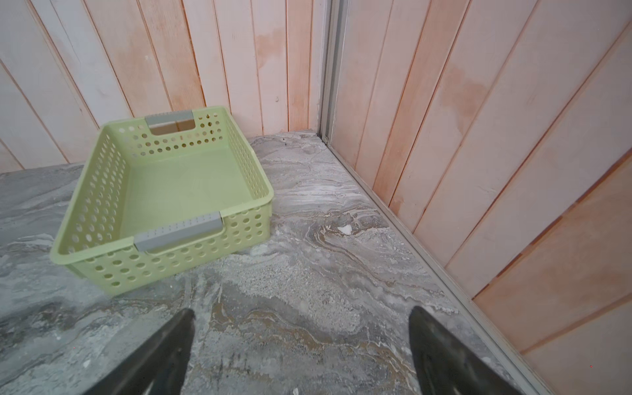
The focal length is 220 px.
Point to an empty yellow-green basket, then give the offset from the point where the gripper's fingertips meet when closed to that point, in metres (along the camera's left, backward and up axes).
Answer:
(92, 250), offset (0.187, -0.104, 0.002)

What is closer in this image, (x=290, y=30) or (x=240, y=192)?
(x=240, y=192)

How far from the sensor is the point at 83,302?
24.8cm

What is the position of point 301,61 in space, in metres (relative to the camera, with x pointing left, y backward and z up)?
(0.002, -0.494, 0.278)

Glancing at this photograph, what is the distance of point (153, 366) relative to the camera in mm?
61

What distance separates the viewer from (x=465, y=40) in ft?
0.855

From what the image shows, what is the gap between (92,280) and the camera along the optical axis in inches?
8.83

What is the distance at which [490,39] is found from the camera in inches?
9.39

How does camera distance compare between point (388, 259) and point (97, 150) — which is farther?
point (97, 150)

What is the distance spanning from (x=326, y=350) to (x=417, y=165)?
284 mm

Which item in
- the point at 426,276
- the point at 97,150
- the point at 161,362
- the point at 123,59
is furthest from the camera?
the point at 123,59

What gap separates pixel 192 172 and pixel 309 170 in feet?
0.731

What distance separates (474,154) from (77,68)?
0.626 meters

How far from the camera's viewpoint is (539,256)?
232mm

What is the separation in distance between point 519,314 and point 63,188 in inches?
27.33

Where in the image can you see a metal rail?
(398, 225)

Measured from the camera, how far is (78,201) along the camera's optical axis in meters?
0.248

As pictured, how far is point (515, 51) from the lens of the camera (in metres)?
0.221

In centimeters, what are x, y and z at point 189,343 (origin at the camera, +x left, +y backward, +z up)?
(3.9, -7.7, -4.9)
